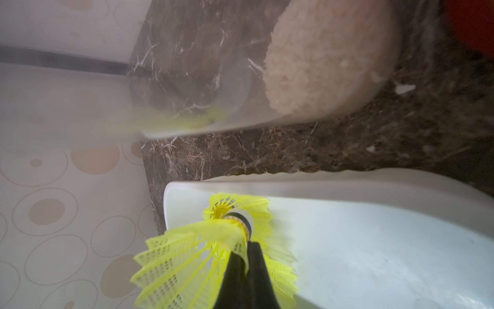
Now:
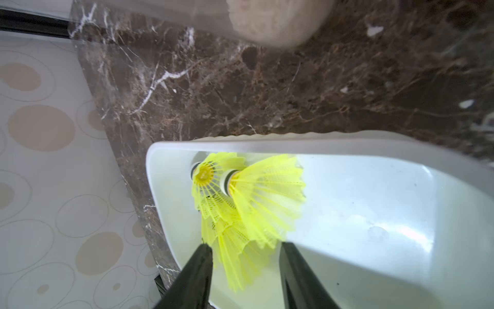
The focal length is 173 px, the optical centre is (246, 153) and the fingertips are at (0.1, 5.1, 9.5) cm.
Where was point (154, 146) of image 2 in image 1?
[170, 185]
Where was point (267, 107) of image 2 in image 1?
[285, 157]
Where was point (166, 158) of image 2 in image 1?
[183, 196]
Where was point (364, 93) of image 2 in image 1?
[396, 156]
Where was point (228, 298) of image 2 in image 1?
out of view
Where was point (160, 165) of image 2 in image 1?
[177, 202]
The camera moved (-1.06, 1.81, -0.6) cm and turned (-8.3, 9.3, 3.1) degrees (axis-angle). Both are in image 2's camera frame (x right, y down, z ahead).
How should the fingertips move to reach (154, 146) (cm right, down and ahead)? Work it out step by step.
In image 1: (170, 185)
Lens distortion: small, but non-square pixels can throw off triangulation
Depth: about 15.8 cm
Right of the camera = (x - centre x) * depth / focal length = (154 - 246) * 15.8 / 173 = -8.4 cm
Down from the camera = (y - centre y) * depth / focal length = (146 - 153) * 15.8 / 173 = -0.6 cm
Offset = (right, down, depth) - fingertips = (-8.4, -0.6, 15.8) - (0.1, 5.1, 9.5) = (-8.5, -5.7, 6.3) cm
Between the fingers? no
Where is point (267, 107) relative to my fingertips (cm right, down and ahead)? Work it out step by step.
In image 1: (285, 157)
Lens distortion: small, but non-square pixels can throw off triangulation
Depth: about 15.1 cm
Right of the camera: about 1.9 cm
Down from the camera: about -3.7 cm
Offset = (right, down, depth) - fingertips = (1.9, -3.7, 15.1) - (0.1, 5.1, 9.5) = (1.8, -8.8, 5.6) cm
Between the fingers? no
